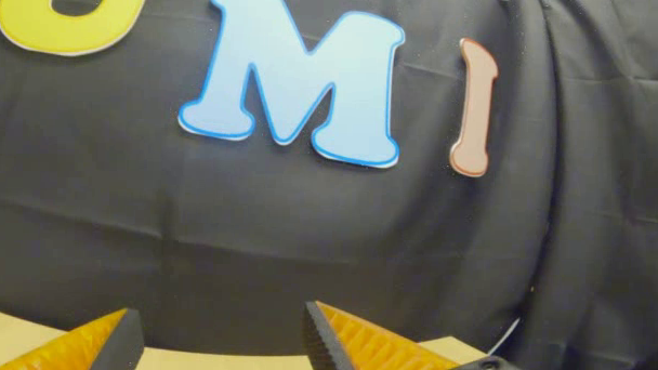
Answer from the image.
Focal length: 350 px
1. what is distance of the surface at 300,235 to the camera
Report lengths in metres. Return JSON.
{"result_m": 0.609}
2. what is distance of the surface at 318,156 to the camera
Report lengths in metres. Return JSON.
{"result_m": 0.625}
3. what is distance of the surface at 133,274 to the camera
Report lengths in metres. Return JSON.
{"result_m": 0.479}
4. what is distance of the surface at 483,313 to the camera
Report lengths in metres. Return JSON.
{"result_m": 0.918}
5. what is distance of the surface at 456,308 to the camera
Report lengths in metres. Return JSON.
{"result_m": 0.844}
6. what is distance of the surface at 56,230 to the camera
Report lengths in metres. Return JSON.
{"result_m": 0.416}
